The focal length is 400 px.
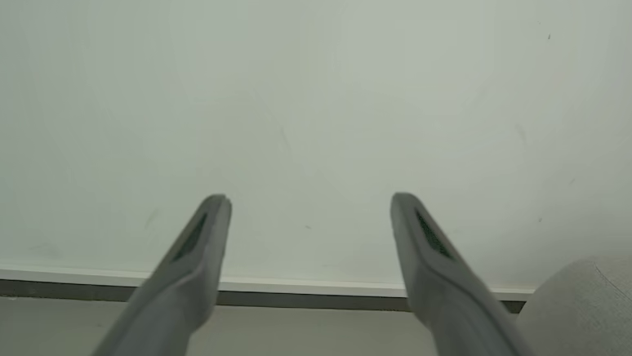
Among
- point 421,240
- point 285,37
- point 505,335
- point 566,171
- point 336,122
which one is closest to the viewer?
point 505,335

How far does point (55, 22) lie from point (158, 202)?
0.306m

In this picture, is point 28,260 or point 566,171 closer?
point 28,260

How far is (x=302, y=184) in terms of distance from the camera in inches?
27.40

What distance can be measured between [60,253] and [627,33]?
1039 millimetres

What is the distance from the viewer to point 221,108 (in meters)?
0.612

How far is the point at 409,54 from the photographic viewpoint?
622mm

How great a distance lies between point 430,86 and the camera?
65.1 centimetres

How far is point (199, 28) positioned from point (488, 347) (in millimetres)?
577

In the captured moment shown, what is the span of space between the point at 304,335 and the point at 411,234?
0.733 m

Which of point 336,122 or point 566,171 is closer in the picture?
point 336,122

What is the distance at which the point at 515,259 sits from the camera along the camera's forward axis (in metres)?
0.862

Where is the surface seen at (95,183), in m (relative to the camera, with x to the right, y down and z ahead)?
(-0.360, 0.009, 0.633)

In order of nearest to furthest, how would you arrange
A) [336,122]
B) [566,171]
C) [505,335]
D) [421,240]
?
[505,335] < [421,240] < [336,122] < [566,171]

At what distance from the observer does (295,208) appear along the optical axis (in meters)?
0.715

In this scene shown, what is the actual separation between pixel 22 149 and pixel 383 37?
1.905ft

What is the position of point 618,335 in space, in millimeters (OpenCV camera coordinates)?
(368, 192, 486)

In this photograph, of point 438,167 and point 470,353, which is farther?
point 438,167

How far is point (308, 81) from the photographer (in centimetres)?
61.5

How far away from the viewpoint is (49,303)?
2.307 feet

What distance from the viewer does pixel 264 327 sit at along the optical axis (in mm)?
764

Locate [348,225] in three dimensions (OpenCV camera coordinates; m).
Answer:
(0.060, 0.090, 0.751)

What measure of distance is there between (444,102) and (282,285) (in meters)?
0.451
